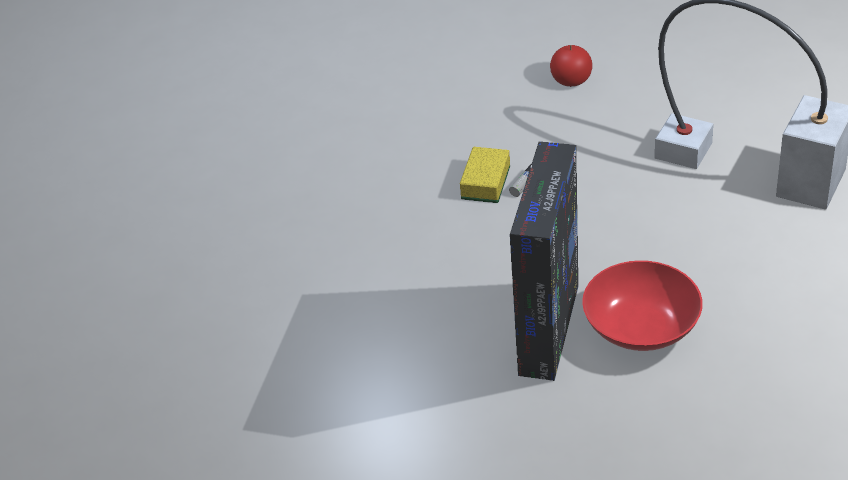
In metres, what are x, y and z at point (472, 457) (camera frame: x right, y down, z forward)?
(0.068, 0.306, 2.023)

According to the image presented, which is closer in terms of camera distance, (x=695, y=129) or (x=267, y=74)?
(x=695, y=129)

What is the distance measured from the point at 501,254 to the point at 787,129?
0.49m

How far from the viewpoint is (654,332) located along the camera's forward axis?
2163 mm

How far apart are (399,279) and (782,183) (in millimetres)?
642

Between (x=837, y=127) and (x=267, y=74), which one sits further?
(x=267, y=74)

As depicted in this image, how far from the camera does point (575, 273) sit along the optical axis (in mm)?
2203

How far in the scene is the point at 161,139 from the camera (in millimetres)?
2620

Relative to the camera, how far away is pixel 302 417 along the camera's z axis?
2.10 m

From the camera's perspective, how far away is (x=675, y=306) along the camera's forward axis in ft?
7.18

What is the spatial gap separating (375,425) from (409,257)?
35.2cm

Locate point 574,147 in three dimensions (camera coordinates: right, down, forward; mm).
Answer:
(215, -132, 2056)

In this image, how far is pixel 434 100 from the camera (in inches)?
103.80

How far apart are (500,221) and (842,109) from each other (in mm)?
577

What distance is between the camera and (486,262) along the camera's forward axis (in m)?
2.31

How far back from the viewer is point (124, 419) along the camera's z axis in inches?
83.87

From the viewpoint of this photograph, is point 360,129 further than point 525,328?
Yes
